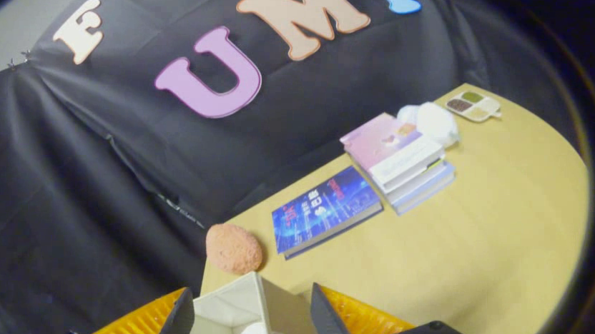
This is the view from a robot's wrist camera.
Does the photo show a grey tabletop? no
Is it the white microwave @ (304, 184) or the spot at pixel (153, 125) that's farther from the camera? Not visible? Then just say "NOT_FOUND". NOT_FOUND
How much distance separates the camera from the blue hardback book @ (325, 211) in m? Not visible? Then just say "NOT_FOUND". roughly 0.558 m
